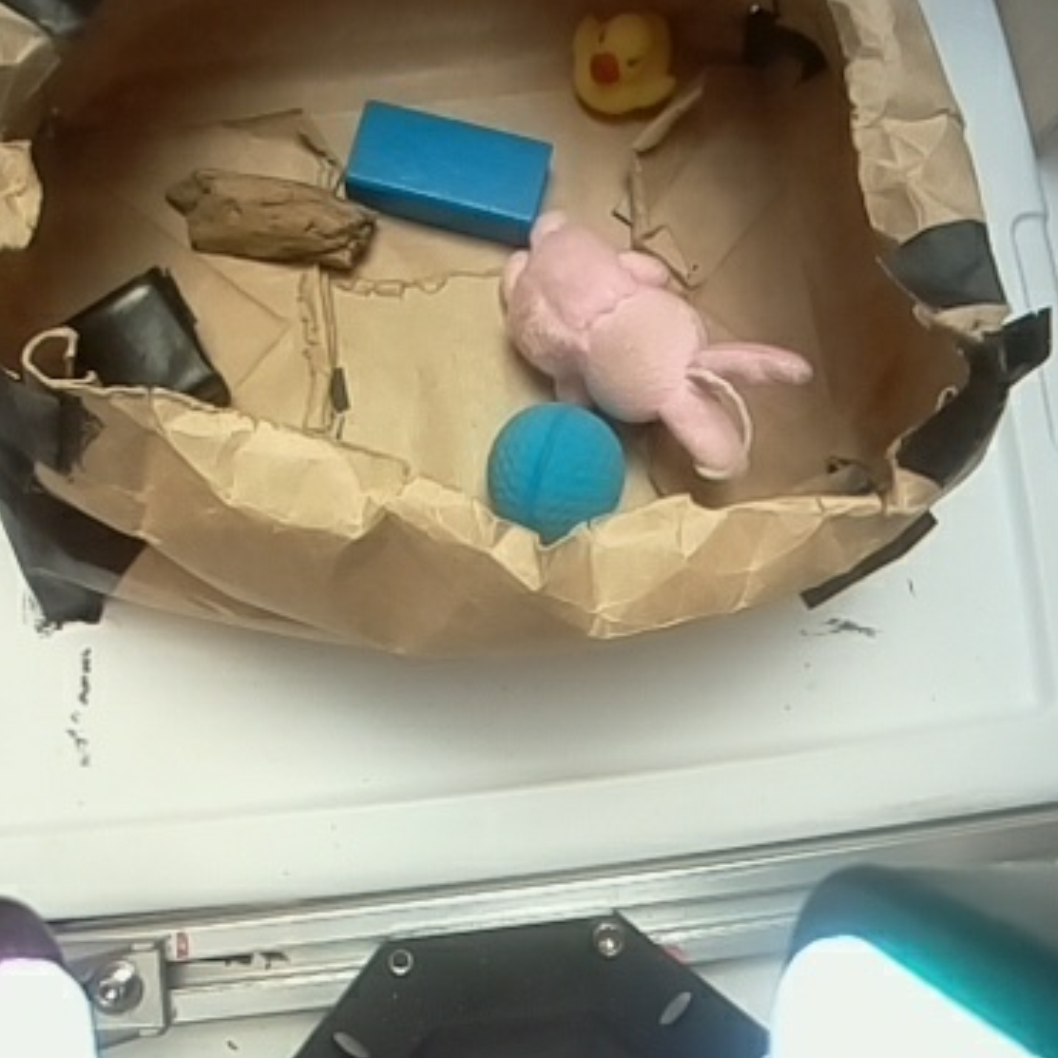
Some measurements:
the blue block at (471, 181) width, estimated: 0.03 metres
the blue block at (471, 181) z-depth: 0.29 metres
